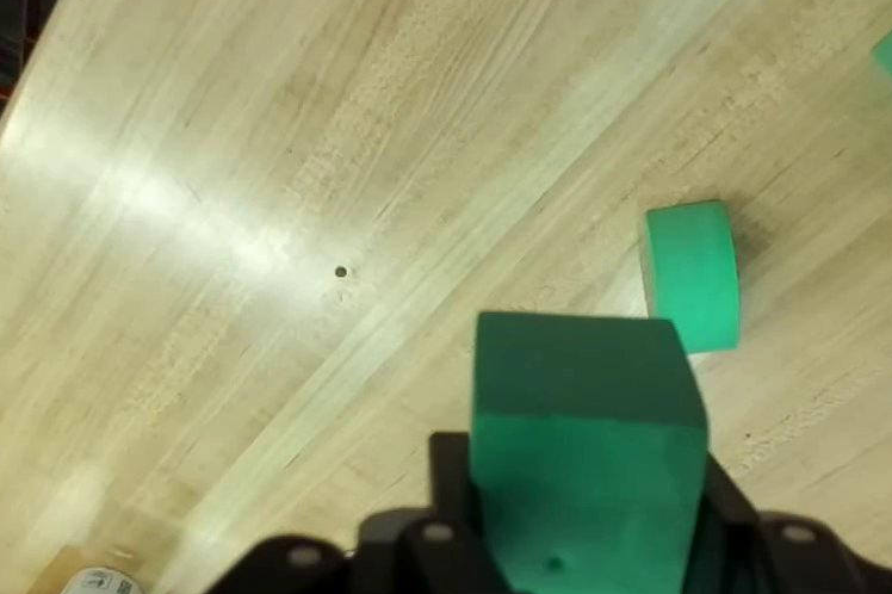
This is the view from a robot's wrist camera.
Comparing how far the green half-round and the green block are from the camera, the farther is the green half-round.
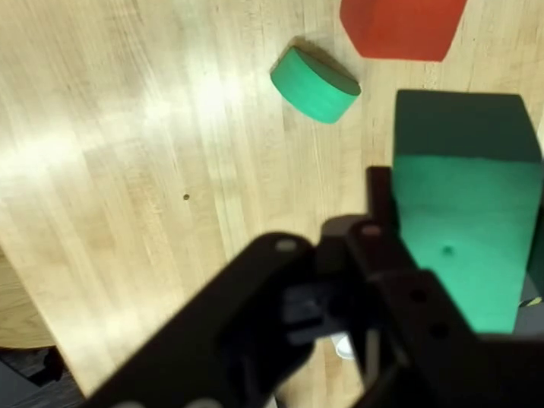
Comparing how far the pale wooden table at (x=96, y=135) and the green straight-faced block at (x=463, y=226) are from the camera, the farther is the pale wooden table.
